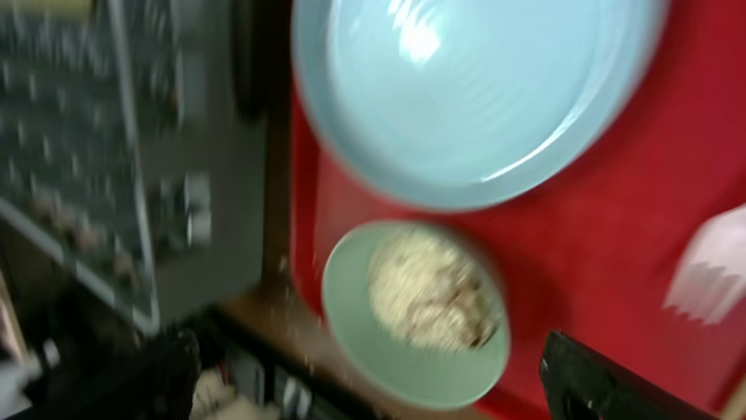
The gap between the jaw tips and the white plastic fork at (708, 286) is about 17.7 centimeters.
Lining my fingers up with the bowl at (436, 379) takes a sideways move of 4.6 centimeters to the right.
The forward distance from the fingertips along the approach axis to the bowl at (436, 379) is 11.8 centimeters.
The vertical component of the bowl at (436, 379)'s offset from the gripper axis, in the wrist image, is 14.5 centimeters down.
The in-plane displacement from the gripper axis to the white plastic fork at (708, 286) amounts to 15.8 centimeters to the right and 3.4 centimeters down.
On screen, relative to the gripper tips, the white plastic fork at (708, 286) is higher.
